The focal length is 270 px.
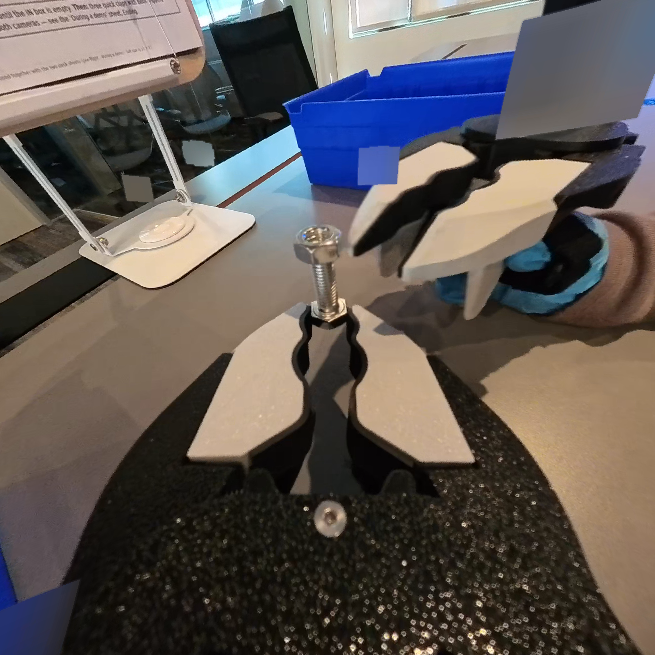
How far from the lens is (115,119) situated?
2.63 metres

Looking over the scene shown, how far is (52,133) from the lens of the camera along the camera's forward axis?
2.67 metres

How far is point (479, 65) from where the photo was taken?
37.5 cm

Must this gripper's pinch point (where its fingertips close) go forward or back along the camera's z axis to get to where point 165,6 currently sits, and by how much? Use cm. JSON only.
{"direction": "forward", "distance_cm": 15.4}

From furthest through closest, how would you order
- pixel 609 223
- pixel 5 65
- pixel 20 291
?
pixel 20 291
pixel 5 65
pixel 609 223

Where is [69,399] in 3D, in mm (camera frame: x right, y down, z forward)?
(-202, 57, 215)

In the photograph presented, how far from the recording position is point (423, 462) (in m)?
0.06

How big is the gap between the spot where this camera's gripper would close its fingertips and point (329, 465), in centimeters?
8.8

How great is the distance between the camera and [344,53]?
3464 millimetres

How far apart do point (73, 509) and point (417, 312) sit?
0.26m

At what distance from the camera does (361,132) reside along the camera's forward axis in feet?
1.08

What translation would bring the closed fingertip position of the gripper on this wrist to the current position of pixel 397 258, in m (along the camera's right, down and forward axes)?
(0.038, -0.029, 0.008)

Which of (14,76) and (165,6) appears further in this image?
(165,6)

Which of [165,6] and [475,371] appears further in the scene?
[165,6]

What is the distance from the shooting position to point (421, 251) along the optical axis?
0.297 feet

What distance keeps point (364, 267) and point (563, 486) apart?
0.21 m

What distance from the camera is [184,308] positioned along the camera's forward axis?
0.890ft

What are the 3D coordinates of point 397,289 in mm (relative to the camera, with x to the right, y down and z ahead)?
(62, -33, 244)

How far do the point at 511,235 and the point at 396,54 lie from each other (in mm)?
4514

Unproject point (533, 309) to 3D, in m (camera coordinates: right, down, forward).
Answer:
(0.142, -0.012, 0.189)

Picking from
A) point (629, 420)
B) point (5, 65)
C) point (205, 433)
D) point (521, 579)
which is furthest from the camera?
point (5, 65)

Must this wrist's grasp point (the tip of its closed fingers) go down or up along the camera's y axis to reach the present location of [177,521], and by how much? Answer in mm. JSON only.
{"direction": "down", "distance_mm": 44}

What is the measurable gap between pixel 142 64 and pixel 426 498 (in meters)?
0.43

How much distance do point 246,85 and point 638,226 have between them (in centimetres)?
166.6

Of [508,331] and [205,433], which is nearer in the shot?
[205,433]

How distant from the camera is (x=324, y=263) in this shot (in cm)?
10.2

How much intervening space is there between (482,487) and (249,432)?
2.13 inches
